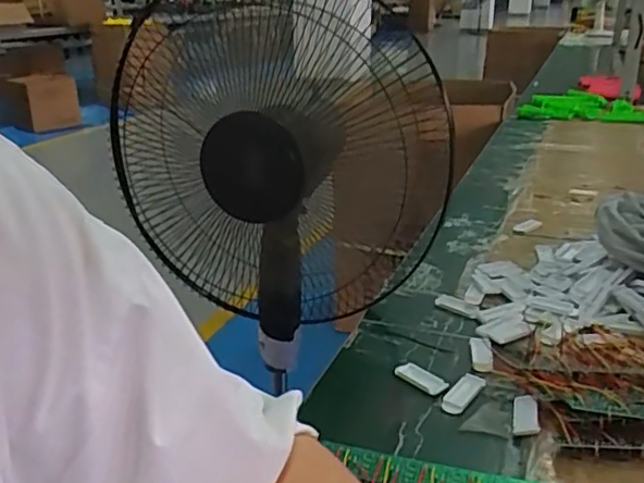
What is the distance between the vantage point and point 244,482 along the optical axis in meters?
0.303

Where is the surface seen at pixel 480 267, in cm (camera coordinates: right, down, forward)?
(21.0, 3.4, 86.1)

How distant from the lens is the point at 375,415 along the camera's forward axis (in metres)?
0.588

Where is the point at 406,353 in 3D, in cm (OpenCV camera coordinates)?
(8.9, 11.8, 68.6)

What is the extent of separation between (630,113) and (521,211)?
0.881 metres

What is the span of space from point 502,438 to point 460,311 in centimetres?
22.6

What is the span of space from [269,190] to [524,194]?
1.966 feet

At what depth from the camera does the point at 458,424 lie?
1.876ft

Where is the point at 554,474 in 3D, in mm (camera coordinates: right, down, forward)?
(180, 181, 502)

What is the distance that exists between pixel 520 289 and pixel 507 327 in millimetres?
84

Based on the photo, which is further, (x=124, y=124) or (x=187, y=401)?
(x=124, y=124)

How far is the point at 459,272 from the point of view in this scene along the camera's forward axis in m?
0.869

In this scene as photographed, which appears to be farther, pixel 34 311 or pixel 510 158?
pixel 510 158

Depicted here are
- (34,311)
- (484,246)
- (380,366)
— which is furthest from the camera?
(484,246)

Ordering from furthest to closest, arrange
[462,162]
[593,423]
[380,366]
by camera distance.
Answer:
[462,162] > [380,366] > [593,423]

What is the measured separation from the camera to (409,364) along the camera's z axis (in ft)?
2.137

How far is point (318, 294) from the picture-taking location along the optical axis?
77.4 cm

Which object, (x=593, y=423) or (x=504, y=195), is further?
(x=504, y=195)

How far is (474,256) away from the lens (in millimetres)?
919

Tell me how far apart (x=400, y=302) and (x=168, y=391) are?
0.546 metres

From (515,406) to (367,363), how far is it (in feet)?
0.508

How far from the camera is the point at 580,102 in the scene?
5.864ft

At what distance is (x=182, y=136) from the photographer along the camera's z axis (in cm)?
73.6
